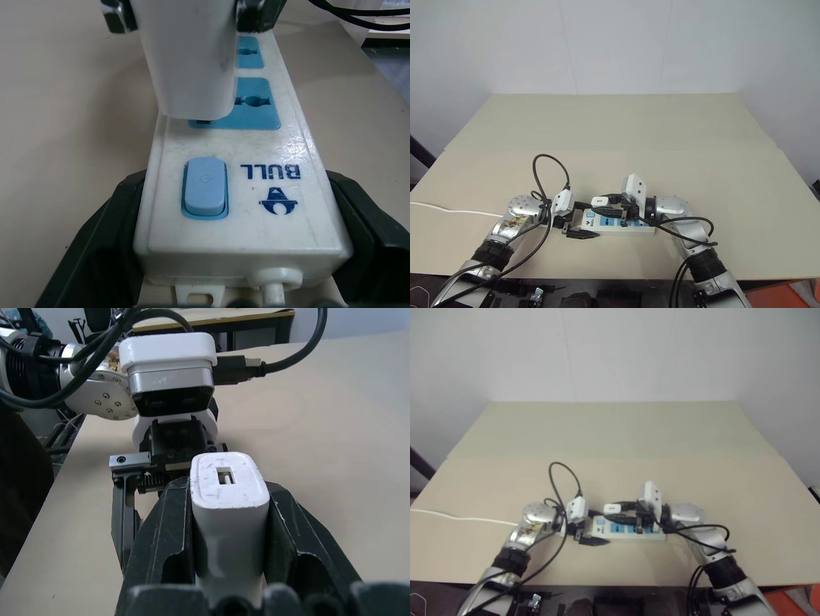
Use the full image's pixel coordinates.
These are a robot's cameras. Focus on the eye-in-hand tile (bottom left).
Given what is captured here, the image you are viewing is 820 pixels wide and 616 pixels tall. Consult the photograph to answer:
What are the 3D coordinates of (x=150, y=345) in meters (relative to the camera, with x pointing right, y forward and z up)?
(-0.024, 0.117, 0.054)

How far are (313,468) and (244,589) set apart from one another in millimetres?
203

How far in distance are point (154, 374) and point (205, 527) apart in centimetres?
8.1

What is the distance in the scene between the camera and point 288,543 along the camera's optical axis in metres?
0.06

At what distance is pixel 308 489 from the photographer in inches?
9.05

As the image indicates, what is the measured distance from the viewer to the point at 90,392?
233 millimetres

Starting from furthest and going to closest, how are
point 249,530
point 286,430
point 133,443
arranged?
1. point 286,430
2. point 133,443
3. point 249,530

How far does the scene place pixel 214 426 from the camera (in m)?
0.21

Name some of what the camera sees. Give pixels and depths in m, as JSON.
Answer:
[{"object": "white charger", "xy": [227, 501], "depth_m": 0.067}]

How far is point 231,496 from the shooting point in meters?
0.07

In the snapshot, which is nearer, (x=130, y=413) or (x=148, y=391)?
(x=148, y=391)

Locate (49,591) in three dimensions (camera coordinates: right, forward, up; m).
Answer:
(-0.110, 0.179, -0.093)

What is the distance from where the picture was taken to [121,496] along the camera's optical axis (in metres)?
0.15

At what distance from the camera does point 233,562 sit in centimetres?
7.4

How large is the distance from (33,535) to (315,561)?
0.25 m

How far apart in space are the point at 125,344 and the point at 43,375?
0.503ft

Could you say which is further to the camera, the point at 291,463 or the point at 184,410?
the point at 291,463

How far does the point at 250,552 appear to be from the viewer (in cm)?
7.2
